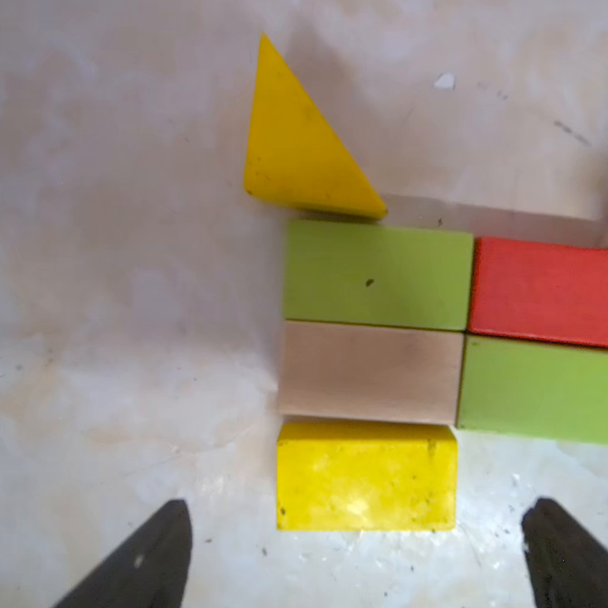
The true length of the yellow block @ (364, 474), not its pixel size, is 60 mm.
